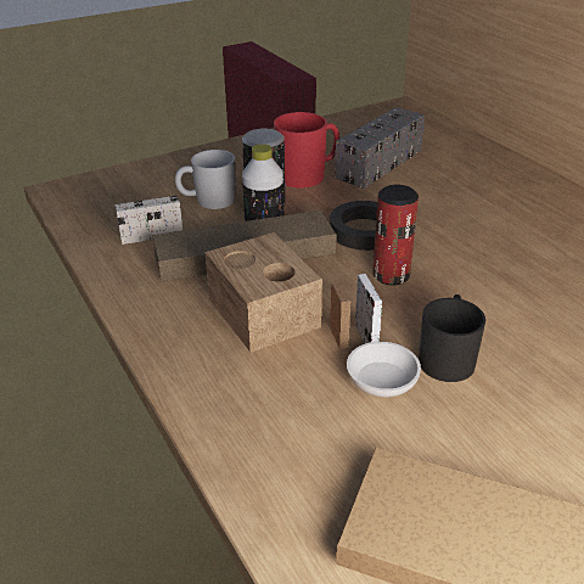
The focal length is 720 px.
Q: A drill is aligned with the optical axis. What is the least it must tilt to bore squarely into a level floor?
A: 54 deg
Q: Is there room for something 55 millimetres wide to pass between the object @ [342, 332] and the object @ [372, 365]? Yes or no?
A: No
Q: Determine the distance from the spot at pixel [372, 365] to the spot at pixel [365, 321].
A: 56 millimetres
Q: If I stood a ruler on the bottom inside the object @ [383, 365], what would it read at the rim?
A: 20 millimetres
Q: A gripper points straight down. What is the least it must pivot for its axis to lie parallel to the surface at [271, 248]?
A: 90 deg
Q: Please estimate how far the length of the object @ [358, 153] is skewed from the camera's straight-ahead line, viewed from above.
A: 39 deg
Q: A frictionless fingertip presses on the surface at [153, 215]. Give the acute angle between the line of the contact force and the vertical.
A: 90 deg
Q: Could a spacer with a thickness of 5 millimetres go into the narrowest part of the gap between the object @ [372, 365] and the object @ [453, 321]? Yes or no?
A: Yes
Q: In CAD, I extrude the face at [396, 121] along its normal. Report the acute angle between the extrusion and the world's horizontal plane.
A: 90 deg
